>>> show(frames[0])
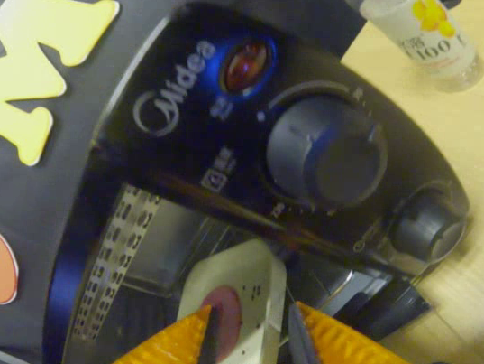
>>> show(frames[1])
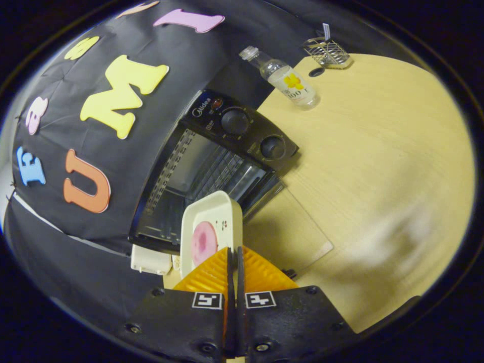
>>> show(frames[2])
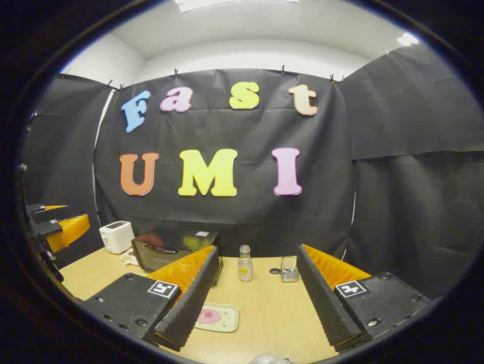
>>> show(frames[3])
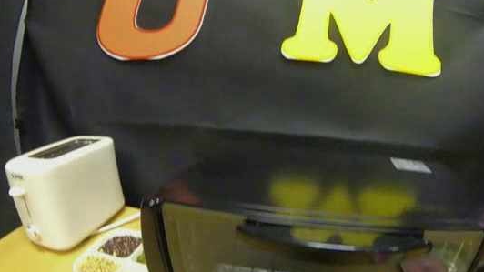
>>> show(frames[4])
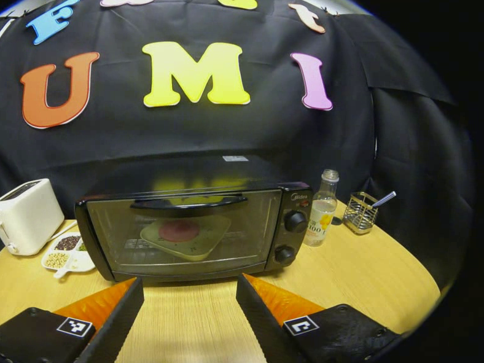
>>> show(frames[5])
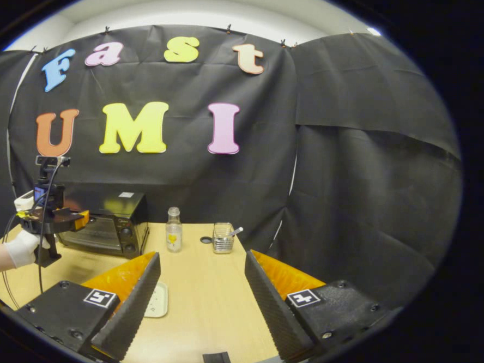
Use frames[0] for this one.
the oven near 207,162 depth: 8.1 centimetres
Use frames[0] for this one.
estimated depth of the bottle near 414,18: 14.5 centimetres
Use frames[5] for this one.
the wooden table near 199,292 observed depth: 38.2 centimetres
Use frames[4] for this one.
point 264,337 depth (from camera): 7.6 centimetres
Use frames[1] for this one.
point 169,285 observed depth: 47.8 centimetres
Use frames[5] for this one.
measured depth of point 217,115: 85.2 centimetres
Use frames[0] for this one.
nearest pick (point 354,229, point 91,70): point 354,229
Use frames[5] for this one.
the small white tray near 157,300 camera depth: 30.8 centimetres
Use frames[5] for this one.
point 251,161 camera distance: 97.2 centimetres
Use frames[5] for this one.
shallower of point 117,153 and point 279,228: point 117,153
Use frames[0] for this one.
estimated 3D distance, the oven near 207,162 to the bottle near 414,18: 19.5 centimetres
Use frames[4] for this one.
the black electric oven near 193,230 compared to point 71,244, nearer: the black electric oven near 193,230
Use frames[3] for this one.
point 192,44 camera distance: 57.1 centimetres
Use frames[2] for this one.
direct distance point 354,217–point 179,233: 102.4 centimetres
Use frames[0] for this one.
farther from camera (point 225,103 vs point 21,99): point 21,99
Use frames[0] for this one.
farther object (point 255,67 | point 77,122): point 77,122
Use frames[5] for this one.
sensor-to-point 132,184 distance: 76.3 centimetres
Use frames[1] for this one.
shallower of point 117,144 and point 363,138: point 363,138
